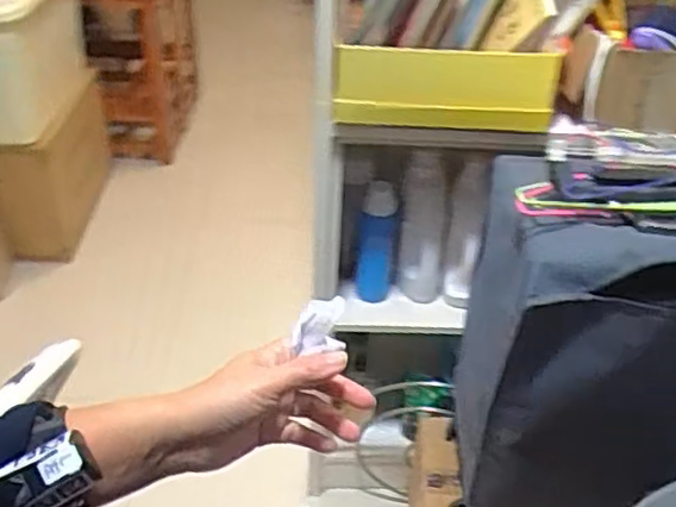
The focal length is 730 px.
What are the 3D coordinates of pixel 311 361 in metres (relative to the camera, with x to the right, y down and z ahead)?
(-0.018, 0.072, 0.488)

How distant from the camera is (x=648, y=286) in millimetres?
800

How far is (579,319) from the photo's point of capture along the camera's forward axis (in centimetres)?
83.2

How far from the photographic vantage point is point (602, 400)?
88.9 cm

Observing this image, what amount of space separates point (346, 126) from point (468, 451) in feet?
1.613

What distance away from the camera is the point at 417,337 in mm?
1317

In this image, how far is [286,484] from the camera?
158.3cm

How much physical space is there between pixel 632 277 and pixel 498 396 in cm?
24.5

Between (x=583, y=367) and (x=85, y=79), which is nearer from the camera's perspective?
(x=583, y=367)

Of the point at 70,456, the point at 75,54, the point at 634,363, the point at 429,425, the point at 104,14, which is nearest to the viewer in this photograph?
the point at 70,456

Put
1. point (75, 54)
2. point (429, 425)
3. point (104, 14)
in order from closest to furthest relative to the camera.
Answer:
1. point (429, 425)
2. point (75, 54)
3. point (104, 14)

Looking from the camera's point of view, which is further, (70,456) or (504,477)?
(504,477)

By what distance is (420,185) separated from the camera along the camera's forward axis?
4.129 feet

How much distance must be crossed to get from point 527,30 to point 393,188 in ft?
1.265

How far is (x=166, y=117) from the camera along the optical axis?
8.127 feet

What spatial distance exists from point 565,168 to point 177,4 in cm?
190.3

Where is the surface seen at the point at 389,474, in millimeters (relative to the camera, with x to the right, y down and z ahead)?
(107, 457, 1507)

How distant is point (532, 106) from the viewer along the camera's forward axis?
1002mm

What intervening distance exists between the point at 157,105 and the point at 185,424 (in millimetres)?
2119

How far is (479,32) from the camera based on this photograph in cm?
103.0

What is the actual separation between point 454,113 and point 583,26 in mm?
213

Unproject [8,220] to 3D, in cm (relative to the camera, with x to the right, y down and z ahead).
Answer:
(-85.4, -8.5, 193.9)

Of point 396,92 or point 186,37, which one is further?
point 186,37
